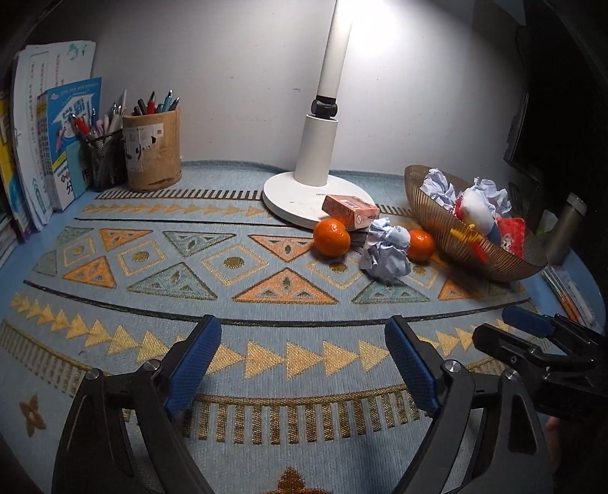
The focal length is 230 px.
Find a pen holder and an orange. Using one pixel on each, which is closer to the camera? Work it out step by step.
Pen holder: at (151, 136), depth ≈ 24.4 cm
Orange: at (332, 239), depth ≈ 21.8 cm
Depths: 21.8 < 24.4
Answer: orange
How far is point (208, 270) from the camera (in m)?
0.198
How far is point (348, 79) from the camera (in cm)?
29.6
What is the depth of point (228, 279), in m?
0.194
